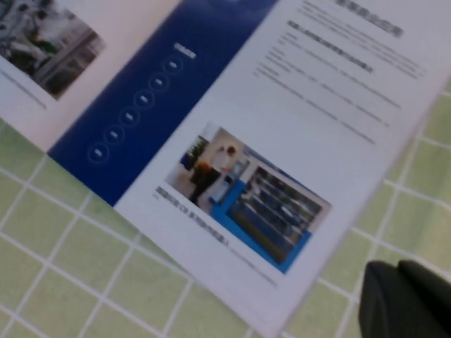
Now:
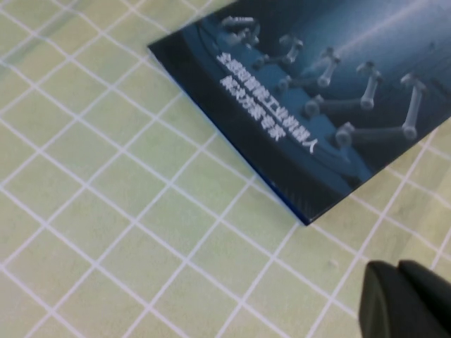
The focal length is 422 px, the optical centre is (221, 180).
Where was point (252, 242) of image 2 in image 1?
out of view
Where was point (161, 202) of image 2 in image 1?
[93, 324]
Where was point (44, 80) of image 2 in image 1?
out of view
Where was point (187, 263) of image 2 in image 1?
out of view
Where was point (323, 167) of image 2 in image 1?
[277, 243]
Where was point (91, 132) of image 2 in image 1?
[10, 249]
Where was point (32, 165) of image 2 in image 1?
out of view
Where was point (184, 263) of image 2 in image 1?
out of view
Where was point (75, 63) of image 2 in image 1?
out of view
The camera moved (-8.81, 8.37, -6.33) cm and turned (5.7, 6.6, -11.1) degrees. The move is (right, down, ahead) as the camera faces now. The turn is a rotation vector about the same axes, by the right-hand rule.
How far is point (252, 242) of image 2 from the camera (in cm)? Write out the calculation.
Match in image 1: out of view, so can't triangulate
Depth ≈ 31.1 cm
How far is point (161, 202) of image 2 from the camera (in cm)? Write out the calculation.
Match in image 1: (93, 324)
Lens distortion: small
With the camera's turn undone = (93, 324) rotated by (-5.7, -6.6, 11.1) degrees = (-1, 346)
Parallax in x = -1 - 161 = -162 px
Pixels from centre = -1 - 221 = -222 px
Depth = (focal length · move right - pixels from centre · move ahead) / parallax = (422 · (-8.81) - (-222) · (-6.33)) / (-162) = (-3717.82 - 1405.26) / (-162) = -5123.08 / (-162) = 31.6 cm
